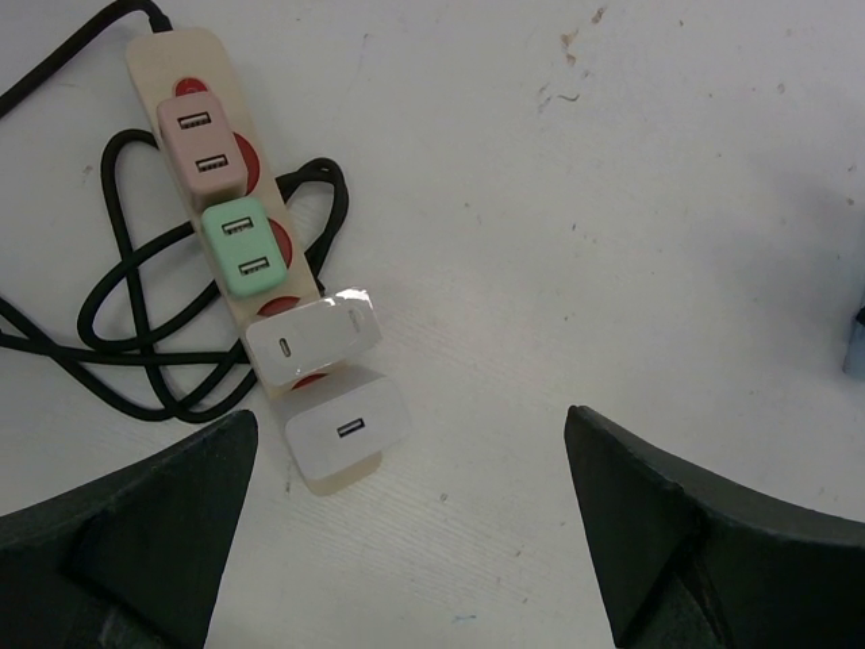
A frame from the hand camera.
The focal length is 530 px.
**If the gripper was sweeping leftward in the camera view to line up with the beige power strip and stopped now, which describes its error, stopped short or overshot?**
stopped short

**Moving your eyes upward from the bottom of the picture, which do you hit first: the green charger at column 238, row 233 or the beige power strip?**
the green charger

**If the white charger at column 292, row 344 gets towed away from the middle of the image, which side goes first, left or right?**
left

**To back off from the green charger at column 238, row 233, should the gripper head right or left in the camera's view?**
right

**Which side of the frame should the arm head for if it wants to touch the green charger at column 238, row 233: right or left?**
left

